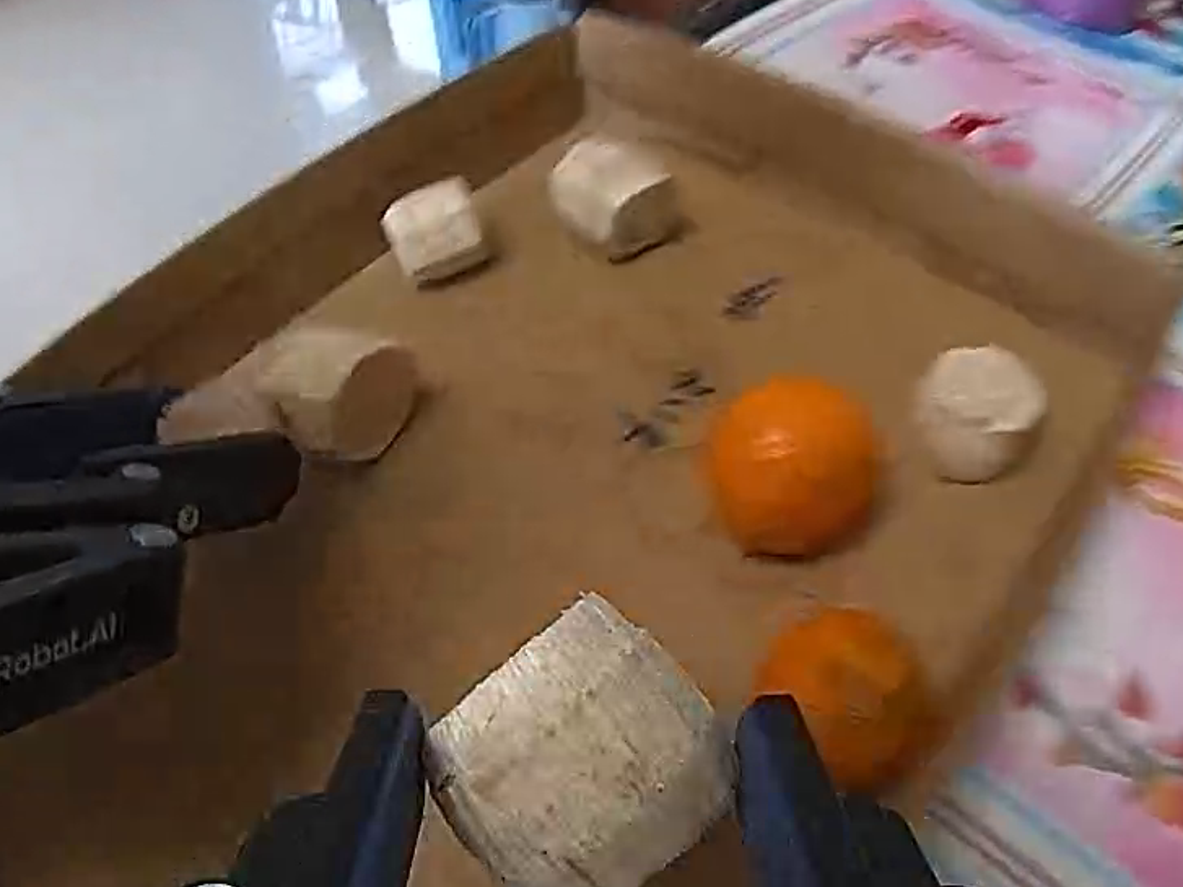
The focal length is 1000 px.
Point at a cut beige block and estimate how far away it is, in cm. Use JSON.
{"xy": [580, 785], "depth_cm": 11.3}
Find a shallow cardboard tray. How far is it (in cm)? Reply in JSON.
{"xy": [523, 505], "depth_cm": 21.9}
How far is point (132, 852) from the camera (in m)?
0.173
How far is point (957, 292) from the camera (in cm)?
25.4
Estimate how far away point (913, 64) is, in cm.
34.9
